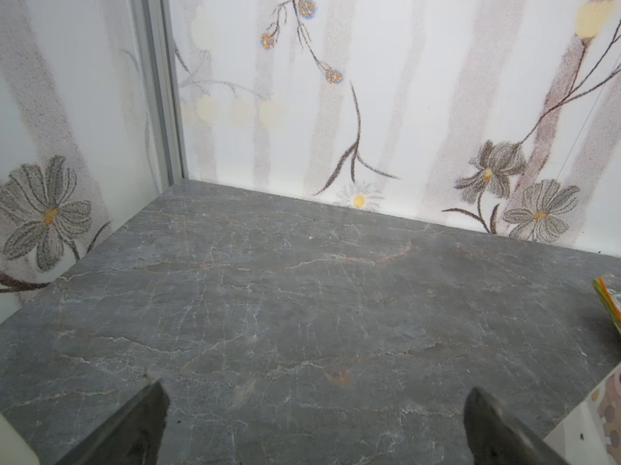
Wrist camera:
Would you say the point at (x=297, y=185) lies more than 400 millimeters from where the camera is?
yes
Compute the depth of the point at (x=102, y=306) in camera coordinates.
I'd estimate 273 millimeters.
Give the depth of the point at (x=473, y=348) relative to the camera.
Around 279 millimeters.
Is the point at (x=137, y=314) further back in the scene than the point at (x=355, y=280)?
no
